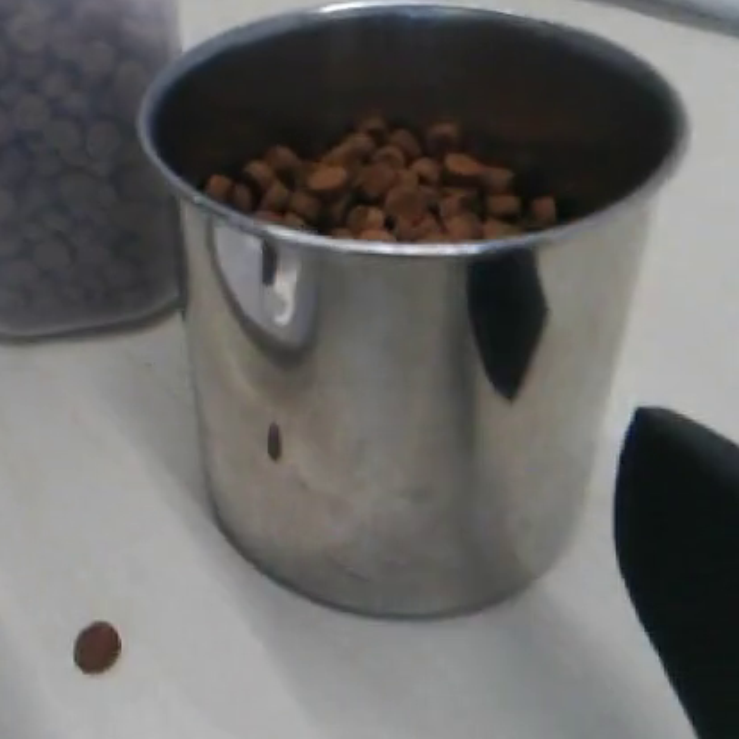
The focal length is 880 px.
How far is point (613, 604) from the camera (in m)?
0.155
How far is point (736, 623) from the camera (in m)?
0.094
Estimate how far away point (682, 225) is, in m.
0.250
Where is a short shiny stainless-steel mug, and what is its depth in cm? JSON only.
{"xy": [411, 400], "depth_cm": 12.4}
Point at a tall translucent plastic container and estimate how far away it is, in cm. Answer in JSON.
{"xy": [2, 115], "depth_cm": 18.0}
